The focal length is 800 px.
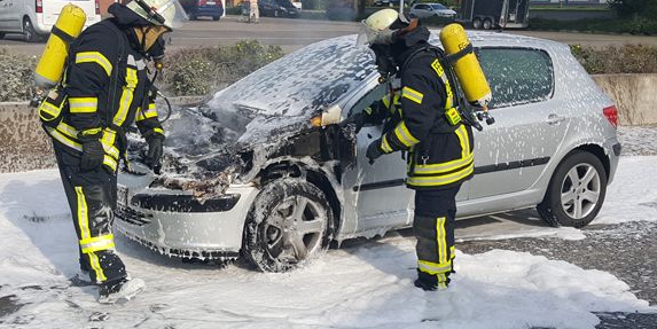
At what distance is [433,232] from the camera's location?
4.90 metres

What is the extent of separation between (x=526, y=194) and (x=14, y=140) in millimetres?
4873

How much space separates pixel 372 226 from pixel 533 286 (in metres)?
1.17

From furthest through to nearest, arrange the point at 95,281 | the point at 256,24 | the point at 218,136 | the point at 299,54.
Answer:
the point at 256,24 → the point at 299,54 → the point at 218,136 → the point at 95,281

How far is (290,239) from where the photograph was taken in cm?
527

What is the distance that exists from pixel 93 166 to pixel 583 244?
12.5 feet

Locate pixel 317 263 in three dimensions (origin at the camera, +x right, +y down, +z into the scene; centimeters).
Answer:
(-8, 67, 547)

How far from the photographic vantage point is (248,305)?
4.75 m

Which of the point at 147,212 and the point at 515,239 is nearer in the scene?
the point at 147,212

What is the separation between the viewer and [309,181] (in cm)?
541

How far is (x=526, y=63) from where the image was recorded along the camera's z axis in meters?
6.40

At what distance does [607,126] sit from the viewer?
21.9 ft

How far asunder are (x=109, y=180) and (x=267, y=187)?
0.98 m

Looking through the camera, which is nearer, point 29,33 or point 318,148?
point 318,148

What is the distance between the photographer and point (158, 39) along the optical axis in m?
4.79

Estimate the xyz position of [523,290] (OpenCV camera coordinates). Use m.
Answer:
(1.26, 0.82, 5.16)

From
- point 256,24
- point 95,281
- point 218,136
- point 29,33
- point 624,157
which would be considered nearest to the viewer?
point 95,281

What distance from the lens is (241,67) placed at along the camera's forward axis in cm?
967

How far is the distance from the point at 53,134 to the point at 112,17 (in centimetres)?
75

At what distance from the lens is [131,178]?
5208mm

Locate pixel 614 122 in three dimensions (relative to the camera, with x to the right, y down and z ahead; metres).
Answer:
(2.45, -0.36, 6.81)

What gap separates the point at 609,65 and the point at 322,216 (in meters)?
8.43

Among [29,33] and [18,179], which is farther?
[29,33]
